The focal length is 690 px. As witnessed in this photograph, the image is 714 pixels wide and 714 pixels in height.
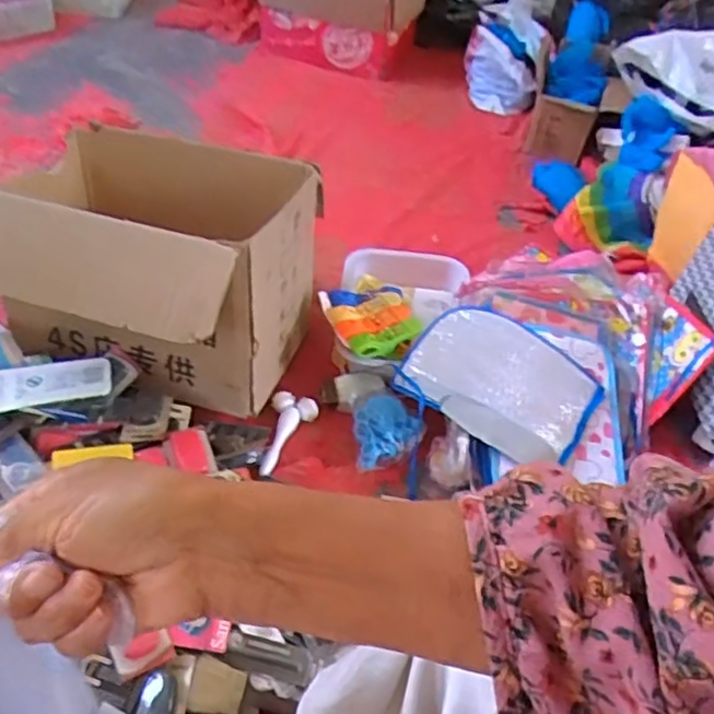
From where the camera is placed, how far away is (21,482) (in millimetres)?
793

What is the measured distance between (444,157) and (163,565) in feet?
4.743

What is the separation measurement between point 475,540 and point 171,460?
0.647 meters

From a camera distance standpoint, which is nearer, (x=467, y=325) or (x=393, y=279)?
(x=467, y=325)

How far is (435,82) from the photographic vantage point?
184.5cm

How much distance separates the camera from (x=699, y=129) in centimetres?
150.8

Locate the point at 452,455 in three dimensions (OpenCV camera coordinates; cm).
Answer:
(12.9, 13.4, 94.1)

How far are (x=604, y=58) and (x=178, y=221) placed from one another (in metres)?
1.105

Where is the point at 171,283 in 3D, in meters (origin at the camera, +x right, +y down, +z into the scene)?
(-0.211, -0.083, 0.787)

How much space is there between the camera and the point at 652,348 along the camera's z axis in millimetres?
1094

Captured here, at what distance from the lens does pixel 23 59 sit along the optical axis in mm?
1717

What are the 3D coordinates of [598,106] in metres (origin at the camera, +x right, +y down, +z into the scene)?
(0.529, -0.547, 1.561)

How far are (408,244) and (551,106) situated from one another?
507 millimetres

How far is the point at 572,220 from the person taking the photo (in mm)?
1406

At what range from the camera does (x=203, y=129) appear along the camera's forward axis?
161.9 cm

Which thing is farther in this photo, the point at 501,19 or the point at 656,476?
the point at 501,19

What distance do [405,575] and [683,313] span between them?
94.4 centimetres

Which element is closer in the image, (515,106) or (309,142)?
(309,142)

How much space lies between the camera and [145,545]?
10.02 inches

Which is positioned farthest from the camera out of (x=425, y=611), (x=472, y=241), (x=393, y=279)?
(x=472, y=241)

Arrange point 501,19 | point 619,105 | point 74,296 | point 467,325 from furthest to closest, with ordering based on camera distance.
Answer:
1. point 501,19
2. point 619,105
3. point 467,325
4. point 74,296

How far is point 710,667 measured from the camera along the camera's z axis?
240 millimetres

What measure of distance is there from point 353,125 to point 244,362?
0.929 m
